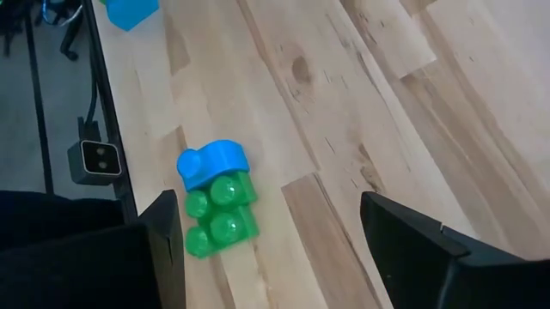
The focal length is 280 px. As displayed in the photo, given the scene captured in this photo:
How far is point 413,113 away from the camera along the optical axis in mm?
239

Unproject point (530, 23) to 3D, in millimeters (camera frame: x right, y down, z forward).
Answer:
(195, -103, 217)

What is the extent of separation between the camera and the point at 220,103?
31.7 centimetres

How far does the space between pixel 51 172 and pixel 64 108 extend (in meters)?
0.42

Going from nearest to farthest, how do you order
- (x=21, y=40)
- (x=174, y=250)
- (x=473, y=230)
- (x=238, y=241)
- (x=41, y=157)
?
(x=174, y=250)
(x=473, y=230)
(x=238, y=241)
(x=41, y=157)
(x=21, y=40)

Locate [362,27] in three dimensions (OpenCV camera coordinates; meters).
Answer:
(0.079, -0.124, 0.268)

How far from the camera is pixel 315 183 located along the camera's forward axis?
26.1cm

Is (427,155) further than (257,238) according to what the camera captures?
No

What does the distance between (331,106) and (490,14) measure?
0.15 meters

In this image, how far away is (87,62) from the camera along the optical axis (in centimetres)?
176.5

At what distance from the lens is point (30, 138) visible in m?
1.87

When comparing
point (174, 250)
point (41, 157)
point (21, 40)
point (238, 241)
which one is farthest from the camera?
point (21, 40)

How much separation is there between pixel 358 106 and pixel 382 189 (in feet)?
0.26

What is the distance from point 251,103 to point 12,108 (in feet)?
8.49

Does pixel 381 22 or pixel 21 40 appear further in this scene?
pixel 21 40

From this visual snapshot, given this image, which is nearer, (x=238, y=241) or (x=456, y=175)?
(x=456, y=175)

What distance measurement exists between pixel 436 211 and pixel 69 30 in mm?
2310

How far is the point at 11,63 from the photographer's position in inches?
83.09

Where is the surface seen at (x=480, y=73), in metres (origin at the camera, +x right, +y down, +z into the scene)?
(0.162, -0.066, 0.224)

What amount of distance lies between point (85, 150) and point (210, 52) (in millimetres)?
182

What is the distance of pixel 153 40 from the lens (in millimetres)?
374

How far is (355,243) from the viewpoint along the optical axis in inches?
9.45

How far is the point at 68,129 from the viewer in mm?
1728
